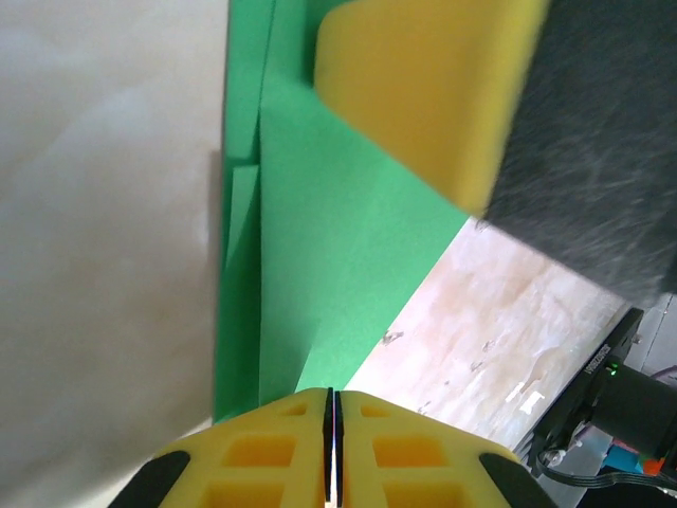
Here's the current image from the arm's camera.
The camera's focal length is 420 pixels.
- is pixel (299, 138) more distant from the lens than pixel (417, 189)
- no
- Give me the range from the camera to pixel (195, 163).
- 7.1 centimetres
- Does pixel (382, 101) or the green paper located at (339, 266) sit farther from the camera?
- the green paper located at (339, 266)
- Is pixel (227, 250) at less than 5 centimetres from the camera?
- no
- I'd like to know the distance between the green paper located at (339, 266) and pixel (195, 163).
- 3.6 centimetres
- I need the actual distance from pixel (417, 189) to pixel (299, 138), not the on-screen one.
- 3.5 centimetres
